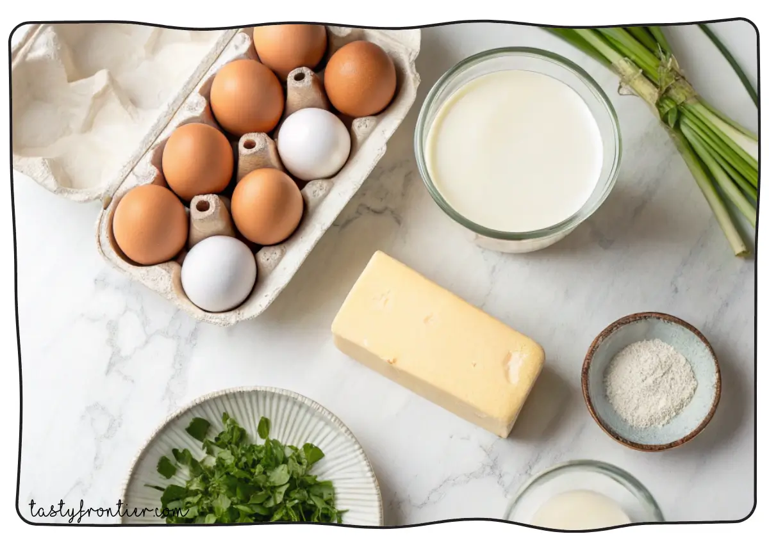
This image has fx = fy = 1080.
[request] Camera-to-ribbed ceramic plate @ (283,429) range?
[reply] approximately 0.653m
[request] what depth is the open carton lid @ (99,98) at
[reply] approximately 0.671m
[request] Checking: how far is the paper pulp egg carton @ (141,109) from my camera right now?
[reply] approximately 0.683m
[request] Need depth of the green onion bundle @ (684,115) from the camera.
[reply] approximately 0.660m
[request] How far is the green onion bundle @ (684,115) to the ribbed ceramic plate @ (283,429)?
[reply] approximately 0.310m
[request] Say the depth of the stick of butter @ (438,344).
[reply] approximately 0.633m
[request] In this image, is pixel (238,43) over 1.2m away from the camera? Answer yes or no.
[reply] no
